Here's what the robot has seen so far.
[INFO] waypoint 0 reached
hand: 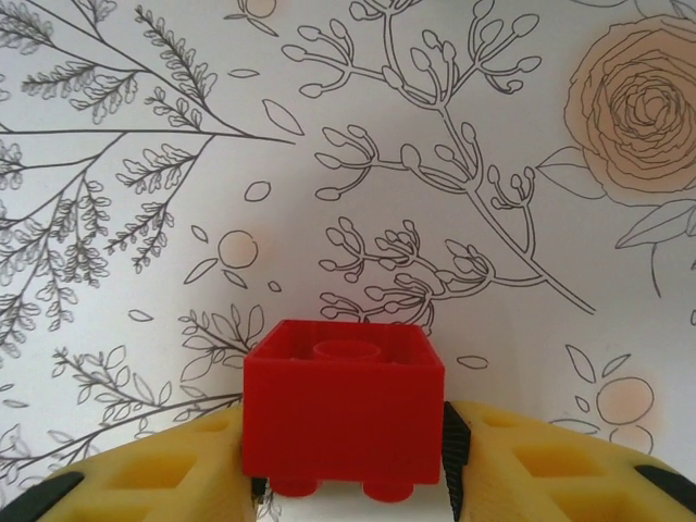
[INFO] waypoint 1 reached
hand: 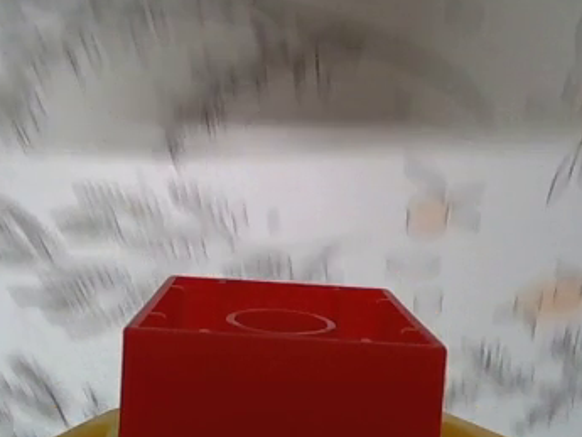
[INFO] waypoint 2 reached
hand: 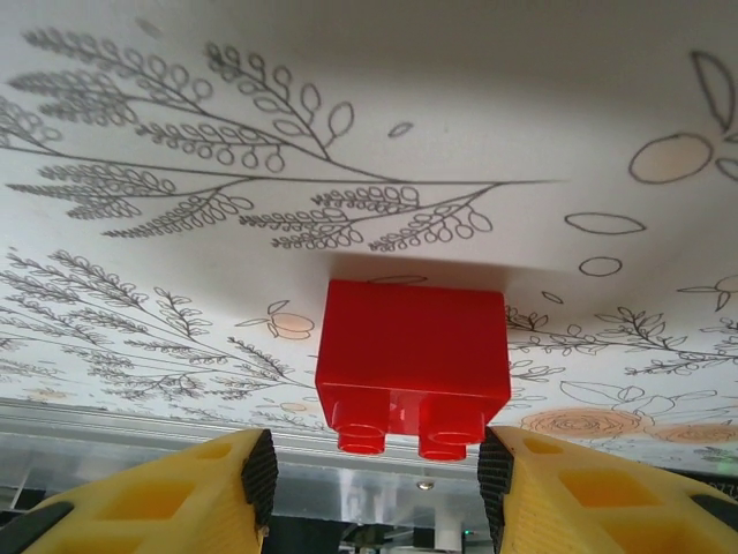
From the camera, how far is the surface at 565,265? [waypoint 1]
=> Approx. 14.7 cm.
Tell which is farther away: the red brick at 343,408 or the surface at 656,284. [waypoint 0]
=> The surface at 656,284.
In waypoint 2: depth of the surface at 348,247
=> Approx. 7.2 cm.
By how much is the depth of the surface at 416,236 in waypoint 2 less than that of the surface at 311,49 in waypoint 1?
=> 4.9 cm.
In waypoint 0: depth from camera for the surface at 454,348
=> Approx. 9.6 cm.
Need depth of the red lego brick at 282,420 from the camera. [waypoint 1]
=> Approx. 6.5 cm.
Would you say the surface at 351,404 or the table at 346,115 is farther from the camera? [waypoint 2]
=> The surface at 351,404.
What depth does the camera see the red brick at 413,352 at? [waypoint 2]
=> Approx. 7.6 cm.
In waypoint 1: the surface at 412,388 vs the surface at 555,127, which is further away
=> The surface at 555,127.
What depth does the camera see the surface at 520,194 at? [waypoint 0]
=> Approx. 9.4 cm.
